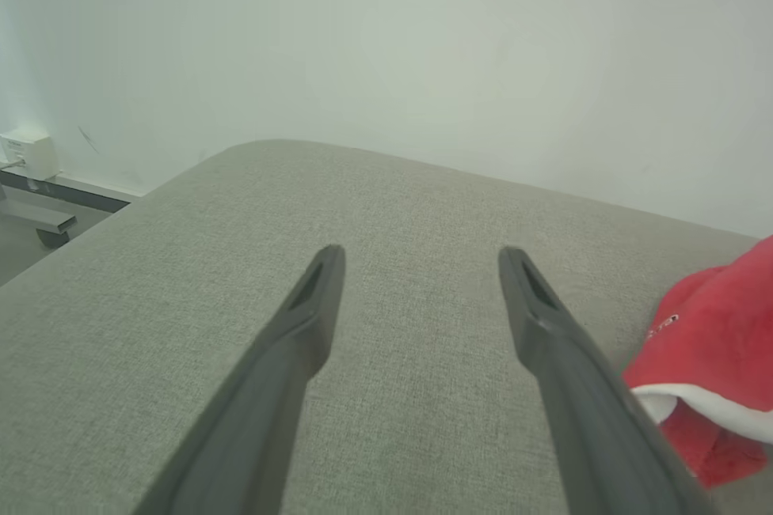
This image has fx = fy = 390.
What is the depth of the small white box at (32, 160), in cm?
86.4
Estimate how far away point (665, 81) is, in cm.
54.3
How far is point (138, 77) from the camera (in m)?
0.698
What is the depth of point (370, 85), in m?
0.623
